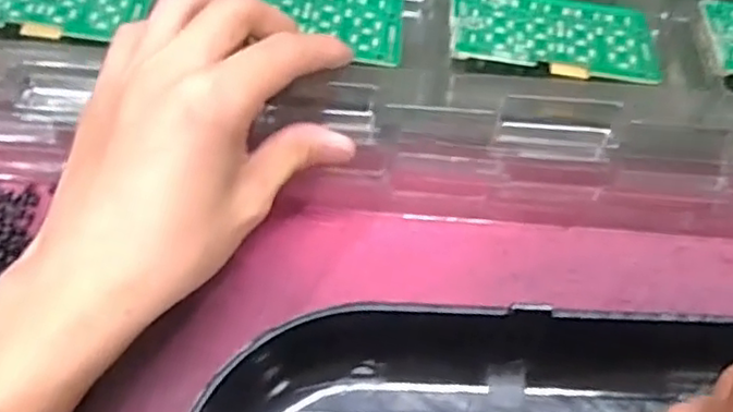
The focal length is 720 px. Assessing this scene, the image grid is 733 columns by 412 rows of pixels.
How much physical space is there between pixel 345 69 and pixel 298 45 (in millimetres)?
43

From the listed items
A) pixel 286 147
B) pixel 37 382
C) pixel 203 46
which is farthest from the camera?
pixel 286 147

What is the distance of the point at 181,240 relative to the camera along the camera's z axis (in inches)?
9.51

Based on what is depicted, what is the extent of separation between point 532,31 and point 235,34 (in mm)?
139

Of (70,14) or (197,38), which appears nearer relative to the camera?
(197,38)

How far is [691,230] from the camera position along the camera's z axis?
34.8 centimetres

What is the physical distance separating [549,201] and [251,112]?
0.16 m

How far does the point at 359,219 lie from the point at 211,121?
0.400 ft

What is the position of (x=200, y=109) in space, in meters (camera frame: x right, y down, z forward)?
(-0.055, -0.032, 0.233)

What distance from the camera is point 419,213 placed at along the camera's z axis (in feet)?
1.13

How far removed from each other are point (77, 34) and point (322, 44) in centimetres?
11.8

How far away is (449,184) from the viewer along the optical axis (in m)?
0.34

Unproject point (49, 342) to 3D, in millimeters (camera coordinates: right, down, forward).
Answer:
(-99, 43, 224)

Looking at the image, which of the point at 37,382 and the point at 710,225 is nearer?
the point at 37,382

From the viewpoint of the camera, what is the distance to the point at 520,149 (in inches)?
12.28

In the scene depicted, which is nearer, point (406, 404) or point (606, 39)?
point (406, 404)

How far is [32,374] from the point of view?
22.2 cm

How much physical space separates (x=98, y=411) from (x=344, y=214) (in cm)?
13.5

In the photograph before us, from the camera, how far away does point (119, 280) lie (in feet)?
0.76

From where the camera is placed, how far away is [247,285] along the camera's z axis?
0.32 meters

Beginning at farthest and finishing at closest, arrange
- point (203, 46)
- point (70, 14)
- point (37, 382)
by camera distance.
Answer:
1. point (70, 14)
2. point (203, 46)
3. point (37, 382)

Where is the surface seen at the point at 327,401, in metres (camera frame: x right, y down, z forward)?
(-0.016, 0.078, 0.291)

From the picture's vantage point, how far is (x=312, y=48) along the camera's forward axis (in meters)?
0.27
